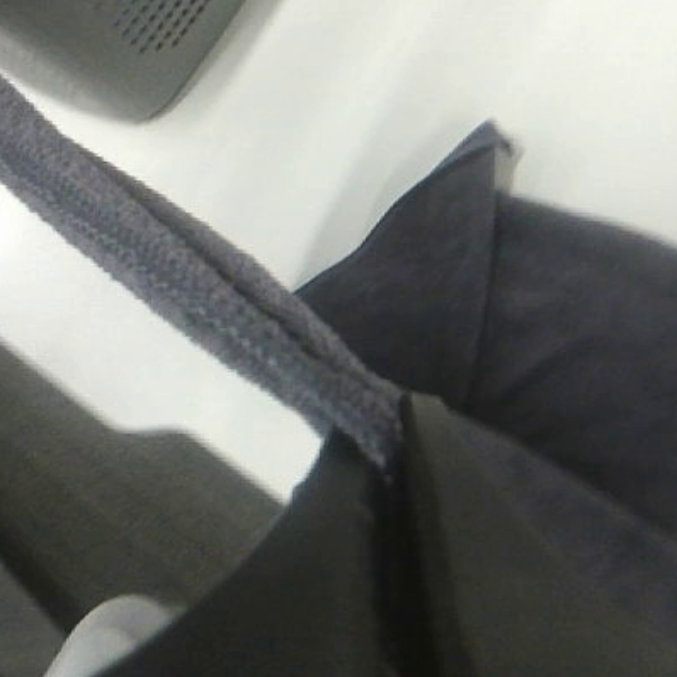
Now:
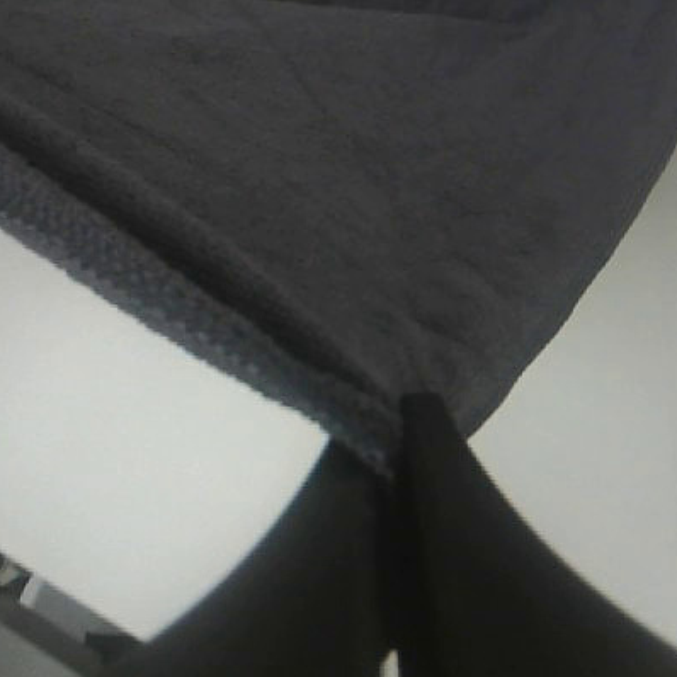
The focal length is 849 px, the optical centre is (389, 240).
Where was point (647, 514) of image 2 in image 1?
out of view
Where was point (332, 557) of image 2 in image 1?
on the gripper
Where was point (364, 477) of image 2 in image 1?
on the gripper
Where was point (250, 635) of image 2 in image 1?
on the gripper
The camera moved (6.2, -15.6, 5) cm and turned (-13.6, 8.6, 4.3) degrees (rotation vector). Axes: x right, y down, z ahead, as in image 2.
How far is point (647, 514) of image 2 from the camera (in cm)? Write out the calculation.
Match in image 1: out of view, so can't triangulate
Depth ≈ 39.7 cm
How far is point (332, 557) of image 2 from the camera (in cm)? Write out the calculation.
Match in image 1: it moves with the camera, so can't triangulate
Depth ≈ 7.8 cm
